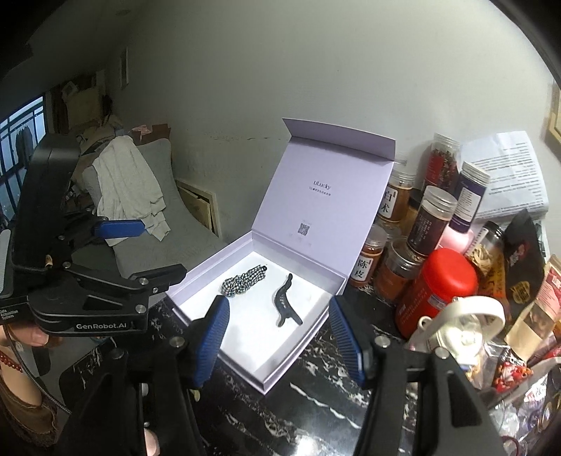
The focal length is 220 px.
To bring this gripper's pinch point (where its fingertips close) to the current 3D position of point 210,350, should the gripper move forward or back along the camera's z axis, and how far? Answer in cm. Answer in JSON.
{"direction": "back", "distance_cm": 4.5}

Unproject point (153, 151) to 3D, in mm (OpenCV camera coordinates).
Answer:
(-568, -414, 796)

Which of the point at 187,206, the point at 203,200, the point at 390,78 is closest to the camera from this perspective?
the point at 390,78

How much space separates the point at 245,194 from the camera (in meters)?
0.790

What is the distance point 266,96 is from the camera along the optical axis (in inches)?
20.68

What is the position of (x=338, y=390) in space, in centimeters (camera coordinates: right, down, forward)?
(8.8, 21.5, 25.4)

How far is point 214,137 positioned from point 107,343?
2.526ft

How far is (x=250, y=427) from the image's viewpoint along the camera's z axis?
8.24 inches

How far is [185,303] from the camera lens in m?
0.365

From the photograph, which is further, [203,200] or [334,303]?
[203,200]

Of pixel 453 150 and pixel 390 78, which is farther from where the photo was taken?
pixel 390 78

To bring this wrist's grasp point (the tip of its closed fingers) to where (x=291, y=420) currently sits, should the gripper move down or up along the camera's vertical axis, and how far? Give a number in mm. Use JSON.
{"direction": "down", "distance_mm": 204}

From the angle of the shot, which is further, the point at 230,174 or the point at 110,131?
the point at 110,131

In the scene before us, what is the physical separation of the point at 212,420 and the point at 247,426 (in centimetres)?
4.8

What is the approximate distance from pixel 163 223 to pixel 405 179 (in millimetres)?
924

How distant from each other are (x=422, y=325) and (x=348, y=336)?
0.710ft

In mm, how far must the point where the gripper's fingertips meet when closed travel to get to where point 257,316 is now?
246

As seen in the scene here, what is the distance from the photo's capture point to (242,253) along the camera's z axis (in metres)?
0.457

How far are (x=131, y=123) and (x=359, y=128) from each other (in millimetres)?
1869

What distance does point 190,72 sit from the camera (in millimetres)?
650

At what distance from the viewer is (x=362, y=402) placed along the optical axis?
0.234 metres

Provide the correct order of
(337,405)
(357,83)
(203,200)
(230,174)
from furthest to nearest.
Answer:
(203,200) → (230,174) → (357,83) → (337,405)

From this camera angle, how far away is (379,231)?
364 millimetres

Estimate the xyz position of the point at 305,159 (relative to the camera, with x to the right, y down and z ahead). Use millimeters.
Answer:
(54, -166, 406)

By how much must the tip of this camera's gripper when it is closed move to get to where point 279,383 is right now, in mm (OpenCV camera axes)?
(1, 167, 136)

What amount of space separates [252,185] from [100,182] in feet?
2.052

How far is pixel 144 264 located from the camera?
0.776m
